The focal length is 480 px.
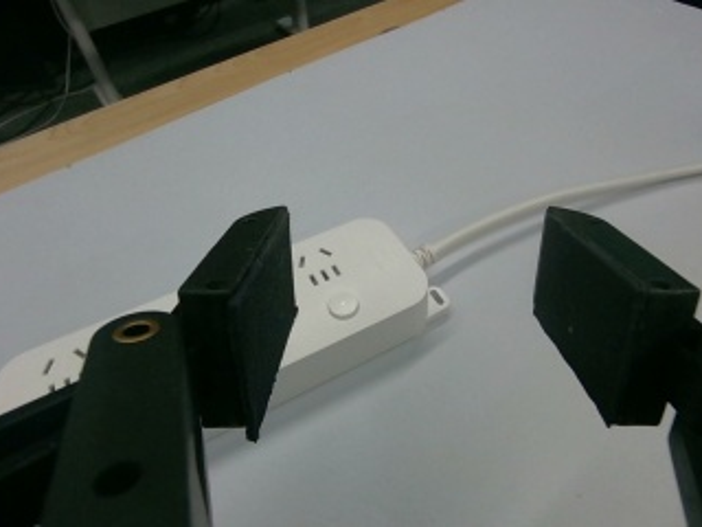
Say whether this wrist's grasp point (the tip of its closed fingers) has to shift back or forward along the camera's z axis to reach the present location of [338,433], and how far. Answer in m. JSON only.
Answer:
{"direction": "forward", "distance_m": 0.120}

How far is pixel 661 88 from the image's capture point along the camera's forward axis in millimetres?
394

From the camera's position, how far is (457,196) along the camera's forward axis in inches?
12.84

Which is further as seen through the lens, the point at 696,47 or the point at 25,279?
the point at 696,47

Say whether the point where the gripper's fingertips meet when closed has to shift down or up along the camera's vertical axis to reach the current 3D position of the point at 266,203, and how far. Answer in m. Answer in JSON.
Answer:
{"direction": "up", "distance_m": 0.037}

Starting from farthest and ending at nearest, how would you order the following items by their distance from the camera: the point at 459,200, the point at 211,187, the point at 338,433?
the point at 211,187, the point at 459,200, the point at 338,433

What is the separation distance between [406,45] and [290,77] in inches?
4.93

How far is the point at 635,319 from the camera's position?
0.073 m

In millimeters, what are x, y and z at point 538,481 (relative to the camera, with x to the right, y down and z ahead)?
(83, 96, 204)

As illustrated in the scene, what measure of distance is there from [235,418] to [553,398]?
192 mm

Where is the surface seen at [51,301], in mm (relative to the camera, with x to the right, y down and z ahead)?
(-178, 23, 295)

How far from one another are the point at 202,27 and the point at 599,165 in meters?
2.141

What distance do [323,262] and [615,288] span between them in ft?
0.609

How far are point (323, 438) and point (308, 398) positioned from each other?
2.2cm

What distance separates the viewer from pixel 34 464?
6.8 cm

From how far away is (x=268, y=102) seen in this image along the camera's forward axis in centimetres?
42.2

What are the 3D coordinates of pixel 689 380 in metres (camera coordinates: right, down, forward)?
(0.053, 0.018, 0.071)

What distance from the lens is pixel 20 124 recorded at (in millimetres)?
1741

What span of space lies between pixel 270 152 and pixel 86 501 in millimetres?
344

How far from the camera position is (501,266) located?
0.283 meters

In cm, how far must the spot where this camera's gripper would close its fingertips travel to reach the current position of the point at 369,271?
14.1

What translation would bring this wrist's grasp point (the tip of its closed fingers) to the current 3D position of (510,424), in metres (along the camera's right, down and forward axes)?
(0.064, 0.081, 0.114)

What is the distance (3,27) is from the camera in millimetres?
1646

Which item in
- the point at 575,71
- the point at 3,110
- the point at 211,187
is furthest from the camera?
the point at 3,110

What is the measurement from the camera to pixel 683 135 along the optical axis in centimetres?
35.0

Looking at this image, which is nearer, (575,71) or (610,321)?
(610,321)
